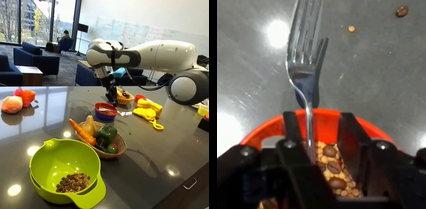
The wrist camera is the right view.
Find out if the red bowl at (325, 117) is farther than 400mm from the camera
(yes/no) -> no
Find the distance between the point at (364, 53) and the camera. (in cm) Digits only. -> 28.1
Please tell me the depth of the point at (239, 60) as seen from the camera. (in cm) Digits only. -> 26.0
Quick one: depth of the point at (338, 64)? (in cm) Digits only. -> 27.5
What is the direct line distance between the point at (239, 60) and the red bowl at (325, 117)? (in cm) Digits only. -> 10.0
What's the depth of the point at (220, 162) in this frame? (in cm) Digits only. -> 10.7
